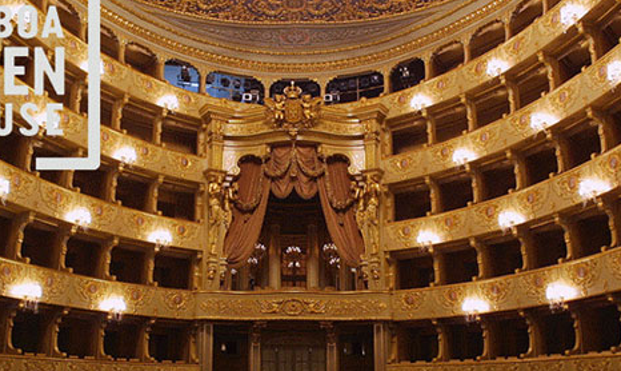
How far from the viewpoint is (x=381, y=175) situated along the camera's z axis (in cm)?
2415

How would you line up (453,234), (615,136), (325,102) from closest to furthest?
(615,136), (453,234), (325,102)

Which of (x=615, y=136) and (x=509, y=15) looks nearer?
(x=615, y=136)

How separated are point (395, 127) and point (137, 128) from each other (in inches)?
367

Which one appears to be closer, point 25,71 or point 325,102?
point 25,71

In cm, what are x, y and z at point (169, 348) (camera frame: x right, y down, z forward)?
(-484, 562, 2368)

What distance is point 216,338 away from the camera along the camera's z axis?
24.1 metres

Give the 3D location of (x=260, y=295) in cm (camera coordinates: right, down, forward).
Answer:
(-164, 360, 2262)

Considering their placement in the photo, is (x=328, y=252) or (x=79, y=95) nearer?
(x=79, y=95)

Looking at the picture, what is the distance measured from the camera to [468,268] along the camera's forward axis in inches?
932

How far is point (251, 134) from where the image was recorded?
24.5 m

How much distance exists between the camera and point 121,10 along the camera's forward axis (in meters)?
24.2

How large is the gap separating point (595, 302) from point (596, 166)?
3490mm

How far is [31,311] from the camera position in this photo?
64.3 ft

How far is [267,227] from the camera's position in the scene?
85.7 ft

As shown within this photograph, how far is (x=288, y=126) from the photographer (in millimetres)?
24197

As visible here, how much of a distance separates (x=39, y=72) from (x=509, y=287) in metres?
14.8

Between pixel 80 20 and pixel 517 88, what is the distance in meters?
14.4

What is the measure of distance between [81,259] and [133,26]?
331 inches

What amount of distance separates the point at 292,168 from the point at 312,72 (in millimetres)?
4788

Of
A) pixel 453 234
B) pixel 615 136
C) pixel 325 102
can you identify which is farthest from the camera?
pixel 325 102

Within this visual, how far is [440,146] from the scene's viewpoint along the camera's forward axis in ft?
76.5

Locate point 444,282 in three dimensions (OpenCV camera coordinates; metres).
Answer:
(4.38, 3.16, 22.73)
